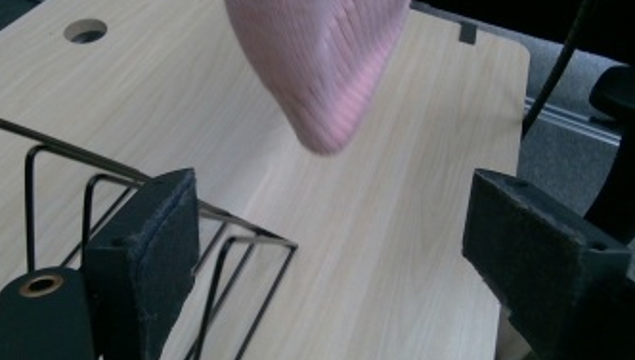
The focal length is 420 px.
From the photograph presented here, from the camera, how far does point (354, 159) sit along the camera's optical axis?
0.420 meters

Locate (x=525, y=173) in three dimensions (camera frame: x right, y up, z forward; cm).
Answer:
(64.1, 2.1, 131.6)

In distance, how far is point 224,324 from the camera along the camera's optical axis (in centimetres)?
31.5

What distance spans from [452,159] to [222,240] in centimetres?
24.6

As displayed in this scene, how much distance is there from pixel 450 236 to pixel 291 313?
160 mm

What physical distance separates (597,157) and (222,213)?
142.6cm

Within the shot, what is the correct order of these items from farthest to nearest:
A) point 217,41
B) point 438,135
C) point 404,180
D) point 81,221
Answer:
point 217,41
point 438,135
point 404,180
point 81,221

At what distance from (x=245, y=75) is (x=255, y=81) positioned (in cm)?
1.5

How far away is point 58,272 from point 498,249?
8.3cm

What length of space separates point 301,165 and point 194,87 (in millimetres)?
158

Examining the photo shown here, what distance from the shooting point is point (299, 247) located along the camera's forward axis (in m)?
0.359

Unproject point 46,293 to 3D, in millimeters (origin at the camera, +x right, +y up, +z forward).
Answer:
(-40, -17, 59)

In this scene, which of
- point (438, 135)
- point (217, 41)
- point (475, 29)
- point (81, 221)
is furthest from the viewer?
point (475, 29)

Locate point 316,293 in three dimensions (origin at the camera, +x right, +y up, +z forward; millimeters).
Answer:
(-1, -92, 338)

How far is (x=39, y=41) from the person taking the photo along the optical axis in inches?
18.48

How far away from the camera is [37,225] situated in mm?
342

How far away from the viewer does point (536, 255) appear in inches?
3.09

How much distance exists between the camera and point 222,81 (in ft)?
1.527

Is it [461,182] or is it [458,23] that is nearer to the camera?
[461,182]

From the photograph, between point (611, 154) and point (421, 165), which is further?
point (611, 154)

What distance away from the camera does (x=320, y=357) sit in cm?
31.1

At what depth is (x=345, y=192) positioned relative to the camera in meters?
0.397

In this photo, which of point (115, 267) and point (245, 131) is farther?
point (245, 131)
